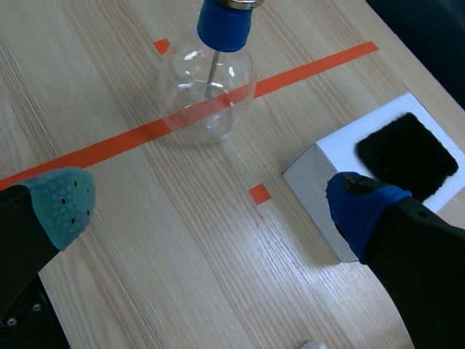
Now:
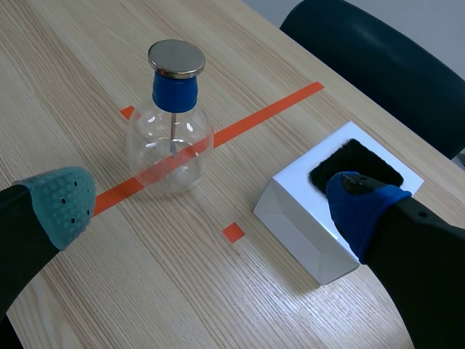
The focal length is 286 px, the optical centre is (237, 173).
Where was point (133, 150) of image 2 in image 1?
[164, 89]
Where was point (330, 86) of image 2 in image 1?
[386, 48]
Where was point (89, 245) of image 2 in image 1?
[108, 184]
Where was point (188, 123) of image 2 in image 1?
[231, 67]
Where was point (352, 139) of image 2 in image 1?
[408, 113]
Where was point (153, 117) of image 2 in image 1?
[194, 53]
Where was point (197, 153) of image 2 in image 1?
[232, 103]
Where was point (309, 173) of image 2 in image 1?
[356, 144]
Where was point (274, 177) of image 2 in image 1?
[317, 142]
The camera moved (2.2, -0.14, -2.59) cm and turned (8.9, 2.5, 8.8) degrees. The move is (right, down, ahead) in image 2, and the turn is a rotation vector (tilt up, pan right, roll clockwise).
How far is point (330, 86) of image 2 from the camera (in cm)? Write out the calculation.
Same point in image 1: (386, 48)
Lens distortion: small
With the camera's turn undone = (386, 48) rotated by (-8.9, -2.5, -8.8) degrees = (347, 81)
Disparity in x = 347 - 330 = 17 px
Pixels from centre = 347 - 237 = 110 px
Depth = (focal length × move right - pixels from centre × move ahead) / disparity = (286 × 2.2 - 110 × (-2.59)) / 17 = (629.2 - (-284.9)) / 17 = 914.1 / 17 = 53.8 cm
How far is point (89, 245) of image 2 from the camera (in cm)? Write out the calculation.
Same point in image 1: (108, 184)
Lens distortion: small
With the camera's turn undone = (108, 184) rotated by (-8.9, -2.5, -8.8) degrees = (96, 251)
Disparity in x = 96 - 89 = 7 px, too small to triangulate
Estimated depth ≈ 28.4 cm
